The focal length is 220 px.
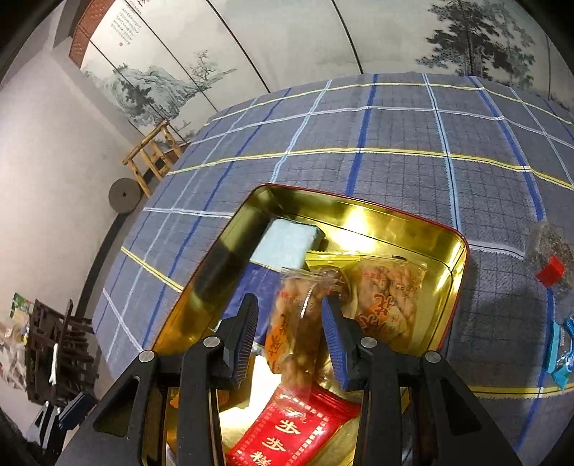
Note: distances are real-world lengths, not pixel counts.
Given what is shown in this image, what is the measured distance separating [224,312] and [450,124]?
0.347 metres

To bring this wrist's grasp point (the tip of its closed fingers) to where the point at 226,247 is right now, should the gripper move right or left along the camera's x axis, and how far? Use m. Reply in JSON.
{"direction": "left", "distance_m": 0.054}

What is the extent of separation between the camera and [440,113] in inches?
8.35

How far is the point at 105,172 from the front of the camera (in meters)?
2.029

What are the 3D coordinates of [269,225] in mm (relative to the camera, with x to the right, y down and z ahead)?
(-18, -16, 208)

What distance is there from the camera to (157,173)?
1142 millimetres

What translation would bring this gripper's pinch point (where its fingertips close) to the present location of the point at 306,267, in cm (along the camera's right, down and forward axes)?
(1.3, -1.7, 4.2)

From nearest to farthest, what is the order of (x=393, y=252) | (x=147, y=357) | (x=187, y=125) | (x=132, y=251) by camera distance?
(x=147, y=357)
(x=393, y=252)
(x=132, y=251)
(x=187, y=125)

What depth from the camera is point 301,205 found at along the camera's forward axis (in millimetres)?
188

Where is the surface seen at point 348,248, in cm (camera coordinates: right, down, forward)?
(5.0, 0.5, 17.9)

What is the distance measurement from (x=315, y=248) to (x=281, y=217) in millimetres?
51

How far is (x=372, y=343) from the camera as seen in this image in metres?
0.074

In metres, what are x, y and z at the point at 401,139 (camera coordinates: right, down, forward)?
(0.134, -0.122, 0.216)

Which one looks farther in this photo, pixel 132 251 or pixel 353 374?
pixel 132 251

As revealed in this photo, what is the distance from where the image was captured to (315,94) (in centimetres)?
37.1

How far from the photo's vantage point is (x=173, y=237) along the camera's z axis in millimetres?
309

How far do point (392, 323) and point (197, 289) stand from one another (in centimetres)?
15.3

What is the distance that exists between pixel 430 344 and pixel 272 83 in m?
1.207

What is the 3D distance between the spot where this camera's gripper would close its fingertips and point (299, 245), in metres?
0.062

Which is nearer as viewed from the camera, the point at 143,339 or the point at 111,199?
the point at 143,339

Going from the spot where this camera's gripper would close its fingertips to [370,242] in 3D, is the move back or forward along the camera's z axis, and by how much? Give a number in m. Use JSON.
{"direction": "forward", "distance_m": 0.042}

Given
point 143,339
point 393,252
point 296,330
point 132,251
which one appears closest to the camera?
point 296,330

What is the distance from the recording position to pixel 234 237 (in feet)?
0.624

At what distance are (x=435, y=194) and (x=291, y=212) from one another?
0.456ft

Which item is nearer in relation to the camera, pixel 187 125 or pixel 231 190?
pixel 231 190

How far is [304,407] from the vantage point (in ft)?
0.384

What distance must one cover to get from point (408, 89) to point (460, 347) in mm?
382
